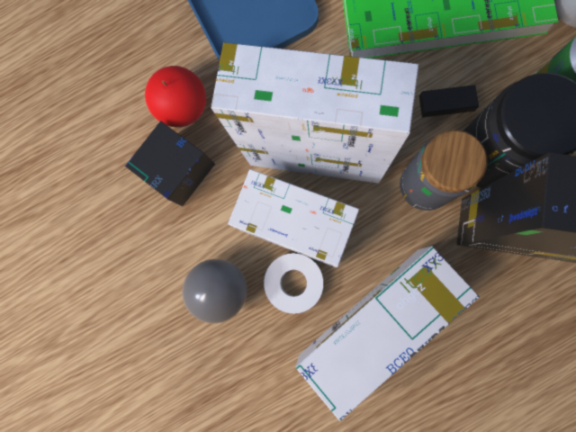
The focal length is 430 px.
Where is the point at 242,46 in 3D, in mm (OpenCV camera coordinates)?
(-38, -143, 362)

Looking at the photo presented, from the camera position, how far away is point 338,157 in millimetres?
445

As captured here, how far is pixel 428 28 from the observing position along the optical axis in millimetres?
529

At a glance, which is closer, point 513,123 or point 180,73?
point 513,123

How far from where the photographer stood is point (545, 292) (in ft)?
1.651

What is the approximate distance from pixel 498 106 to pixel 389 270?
218 mm

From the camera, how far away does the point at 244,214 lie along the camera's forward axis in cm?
46.7

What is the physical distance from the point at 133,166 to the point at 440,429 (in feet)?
1.537

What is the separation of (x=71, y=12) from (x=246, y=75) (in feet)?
1.310

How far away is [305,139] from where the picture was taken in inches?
15.82

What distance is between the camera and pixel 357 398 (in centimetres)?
43.9

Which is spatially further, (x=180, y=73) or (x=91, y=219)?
(x=91, y=219)

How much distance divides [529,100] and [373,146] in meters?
0.148

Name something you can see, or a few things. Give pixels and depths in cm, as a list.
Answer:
- block (448, 101): 52.4 cm
- box (170, 164): 50.4 cm
- ball (214, 291): 46.2 cm

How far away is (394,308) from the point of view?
1.468 feet

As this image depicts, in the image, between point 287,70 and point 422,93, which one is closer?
point 287,70

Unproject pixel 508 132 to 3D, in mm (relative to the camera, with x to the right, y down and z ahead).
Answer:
(200, -76, 391)

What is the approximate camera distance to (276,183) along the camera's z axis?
469 millimetres
